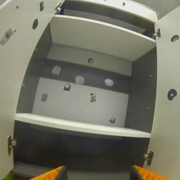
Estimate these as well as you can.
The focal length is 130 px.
more distant: the spot at pixel (x=154, y=42) or the cabinet at (x=83, y=91) - The cabinet at (x=83, y=91)
the spot at pixel (x=11, y=109) depth value - 0.309 m
the spot at pixel (x=10, y=118) distance to camera - 0.304 m
which nearer the spot at pixel (x=87, y=83) or the spot at pixel (x=132, y=32) - The spot at pixel (x=132, y=32)
camera-to-spot at pixel (x=123, y=157) distance - 0.537 m
camera depth of the spot at pixel (x=15, y=22) - 0.206 m
